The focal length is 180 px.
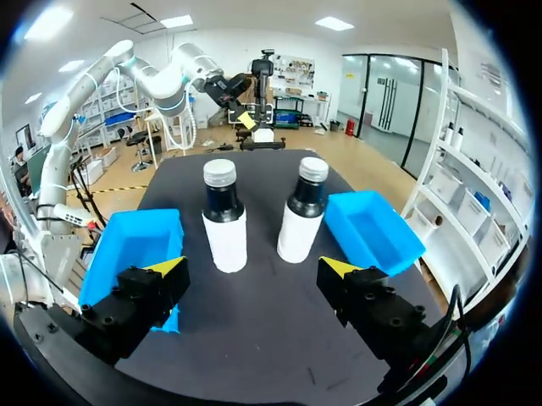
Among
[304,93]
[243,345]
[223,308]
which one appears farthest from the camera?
[304,93]

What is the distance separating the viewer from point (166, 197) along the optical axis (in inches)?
18.27

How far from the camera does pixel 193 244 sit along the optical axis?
351 millimetres

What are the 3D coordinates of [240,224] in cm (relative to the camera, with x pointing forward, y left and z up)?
(24.3, 2.9, -3.6)

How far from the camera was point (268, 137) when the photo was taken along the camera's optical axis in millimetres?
2514

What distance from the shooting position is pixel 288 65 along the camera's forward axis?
11.381 feet

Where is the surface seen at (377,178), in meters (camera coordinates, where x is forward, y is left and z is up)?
(2.266, -1.733, 0.302)

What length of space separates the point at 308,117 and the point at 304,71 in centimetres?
129.3

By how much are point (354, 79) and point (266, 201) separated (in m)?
4.934

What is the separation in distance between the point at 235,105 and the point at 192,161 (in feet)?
1.146

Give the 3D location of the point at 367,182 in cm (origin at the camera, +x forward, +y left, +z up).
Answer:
(213.7, -145.7, 21.8)

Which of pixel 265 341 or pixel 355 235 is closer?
pixel 265 341

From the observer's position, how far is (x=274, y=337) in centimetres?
21.1

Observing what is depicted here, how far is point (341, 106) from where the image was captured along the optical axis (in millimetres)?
4208

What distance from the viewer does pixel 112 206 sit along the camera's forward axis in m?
1.429

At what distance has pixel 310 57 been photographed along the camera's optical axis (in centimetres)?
340.5

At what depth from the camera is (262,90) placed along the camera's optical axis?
7.148 feet

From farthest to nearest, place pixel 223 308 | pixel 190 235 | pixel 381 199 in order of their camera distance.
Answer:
pixel 381 199, pixel 190 235, pixel 223 308

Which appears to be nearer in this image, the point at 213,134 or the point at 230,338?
the point at 230,338

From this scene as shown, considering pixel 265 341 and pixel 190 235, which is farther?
pixel 190 235

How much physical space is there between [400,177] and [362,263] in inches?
120.32

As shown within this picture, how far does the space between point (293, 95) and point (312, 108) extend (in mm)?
668

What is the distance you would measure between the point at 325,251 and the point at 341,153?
9.660 ft
